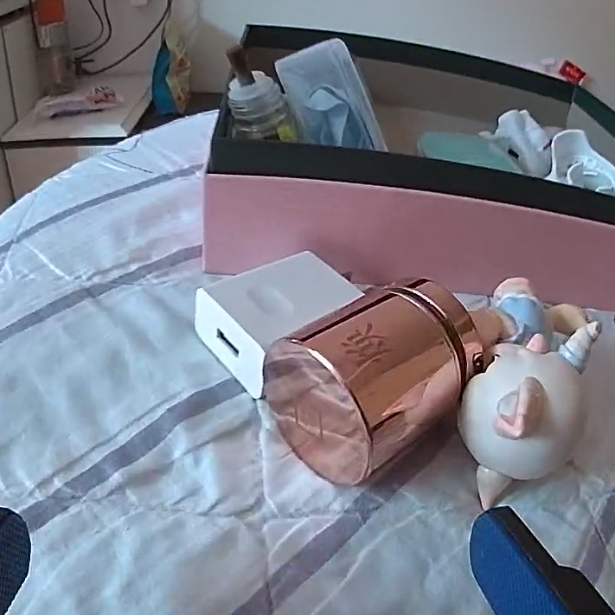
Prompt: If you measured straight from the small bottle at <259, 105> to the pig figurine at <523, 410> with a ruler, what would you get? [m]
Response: 0.162

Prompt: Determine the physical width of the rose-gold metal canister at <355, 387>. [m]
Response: 0.042

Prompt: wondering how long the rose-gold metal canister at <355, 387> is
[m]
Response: 0.065

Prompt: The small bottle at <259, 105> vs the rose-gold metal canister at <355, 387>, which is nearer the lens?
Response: rose-gold metal canister

